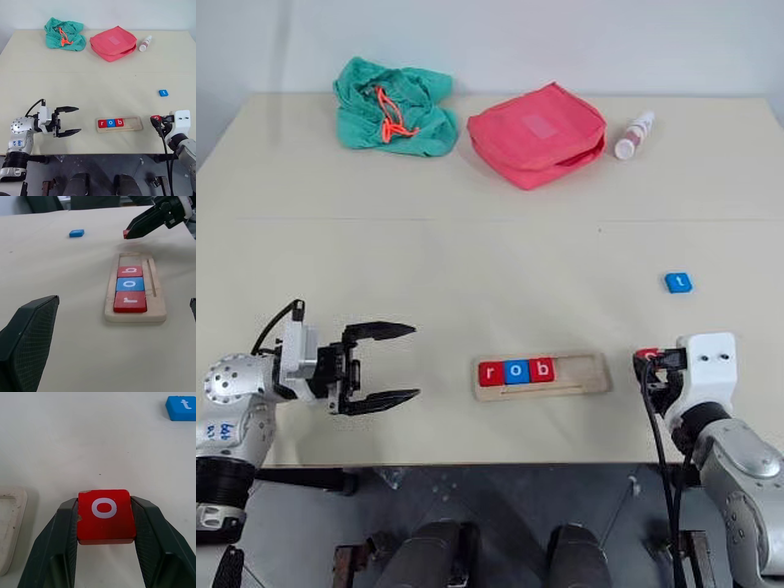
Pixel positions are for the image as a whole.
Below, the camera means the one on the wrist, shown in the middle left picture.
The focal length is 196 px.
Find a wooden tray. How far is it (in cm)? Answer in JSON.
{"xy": [158, 301], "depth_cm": 20.0}
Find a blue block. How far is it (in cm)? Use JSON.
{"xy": [76, 232], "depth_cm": 43.5}
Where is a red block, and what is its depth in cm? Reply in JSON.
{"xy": [125, 233], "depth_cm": 34.7}
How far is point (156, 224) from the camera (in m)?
0.318
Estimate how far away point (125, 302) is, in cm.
19.6
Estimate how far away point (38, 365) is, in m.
0.075
